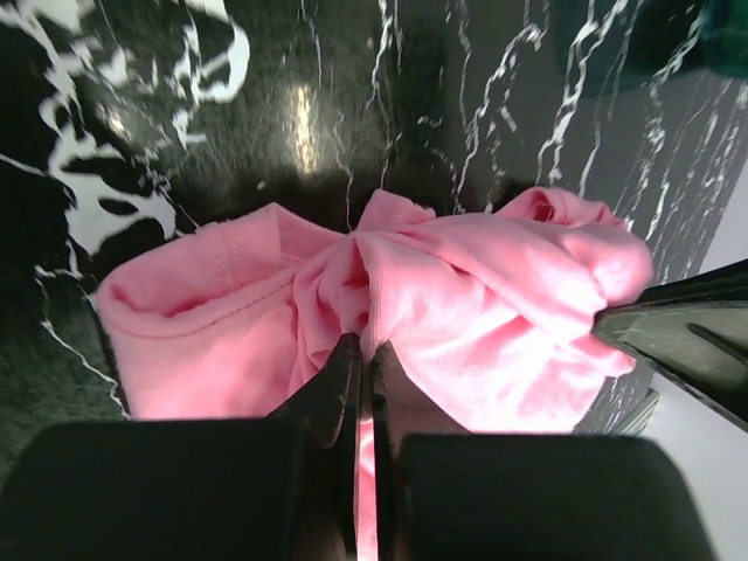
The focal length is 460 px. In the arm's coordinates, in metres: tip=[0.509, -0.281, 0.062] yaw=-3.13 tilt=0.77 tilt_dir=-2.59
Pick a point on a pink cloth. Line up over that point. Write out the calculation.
Pink cloth: pixel (227, 316)
Going straight down, the gripper lands at: (299, 291)
Gap right in the picture ≈ -0.035 m
Gap up in the picture ≈ 0.010 m, ignoring height (the point only appears below the landing spot because of the viewpoint)
Picture right, in the arm's axes = (cos(yaw), sin(yaw)) = (cos(-3.13), sin(-3.13)) = (-1.000, -0.012)
Picture up, in the arm's axes = (-sin(yaw), cos(yaw)) = (0.012, -1.000)
Move = gap right × picture right + gap up × picture up = -0.035 × (-1.000, -0.012) + 0.010 × (0.012, -1.000) = (0.035, -0.010) m
New position = tip + move = (0.509, -0.281) + (0.035, -0.010) = (0.544, -0.291) m
Distance to move = √(0.035² + (-0.010)²) = 0.036 m
Lined up before moving (within 0.02 m)? 0.036 ≥ 0.02, so no
